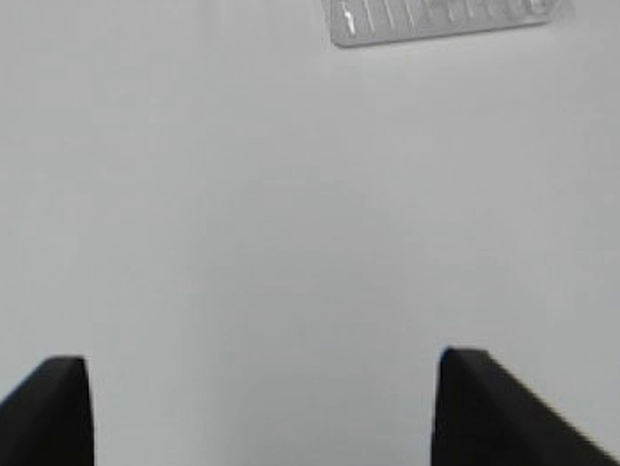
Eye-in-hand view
The range offset of the spot at pixel (363, 16) beyond the spot at pixel (313, 441) is 9 cm.
The range offset of the spot at pixel (418, 20) beyond the spot at pixel (206, 402) is 9 cm.
The range offset of the spot at pixel (391, 136) beyond the spot at pixel (153, 381) is 7 cm.
Measured in 3D, the distance from the spot at pixel (418, 20) to the spot at pixel (391, 136) is 7 cm.
The spot at pixel (414, 418) and the spot at pixel (313, 441) sit about 4 cm from each other.
